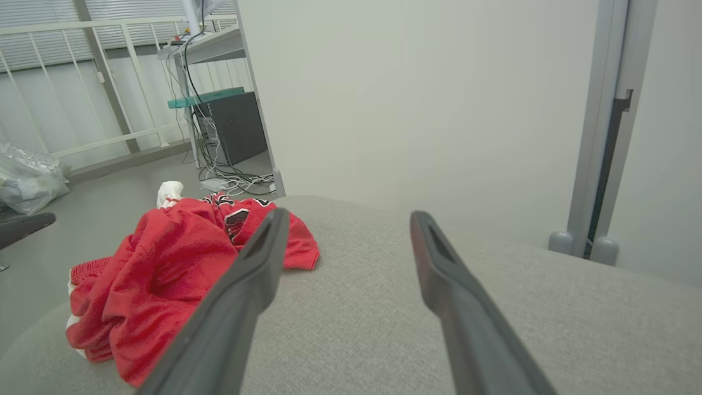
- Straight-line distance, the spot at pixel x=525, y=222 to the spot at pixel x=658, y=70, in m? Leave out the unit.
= 0.323
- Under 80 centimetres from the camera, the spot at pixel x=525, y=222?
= Yes.
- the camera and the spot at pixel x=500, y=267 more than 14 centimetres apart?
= Yes.
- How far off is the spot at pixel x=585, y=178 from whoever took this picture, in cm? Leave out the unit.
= 52.8
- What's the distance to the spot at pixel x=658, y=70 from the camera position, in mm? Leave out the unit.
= 420
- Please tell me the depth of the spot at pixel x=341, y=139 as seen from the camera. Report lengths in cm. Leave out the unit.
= 91.3
